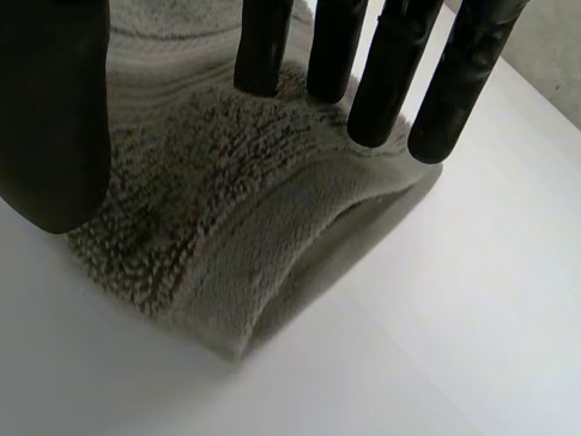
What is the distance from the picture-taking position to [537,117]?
54.1 centimetres

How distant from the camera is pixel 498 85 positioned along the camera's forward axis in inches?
21.10

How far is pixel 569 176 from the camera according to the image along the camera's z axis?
1.654 feet

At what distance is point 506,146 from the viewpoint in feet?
1.514

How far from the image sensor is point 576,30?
55.2cm

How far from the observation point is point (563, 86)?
582 millimetres

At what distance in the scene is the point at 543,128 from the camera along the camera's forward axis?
1.749 ft

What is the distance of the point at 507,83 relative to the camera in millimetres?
552

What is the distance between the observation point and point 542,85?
59.2cm
